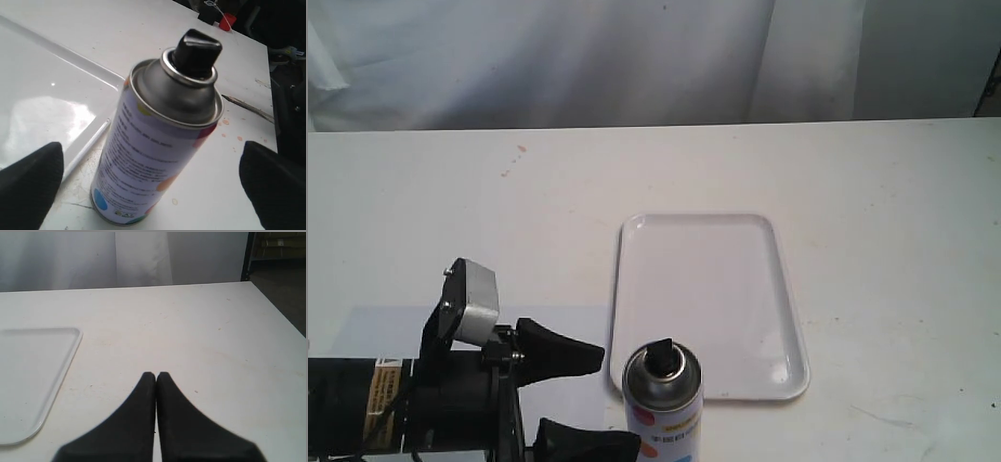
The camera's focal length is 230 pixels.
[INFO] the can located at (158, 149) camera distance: 4.9 inches
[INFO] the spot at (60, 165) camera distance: 4.0 inches
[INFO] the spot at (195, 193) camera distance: 9.5 inches
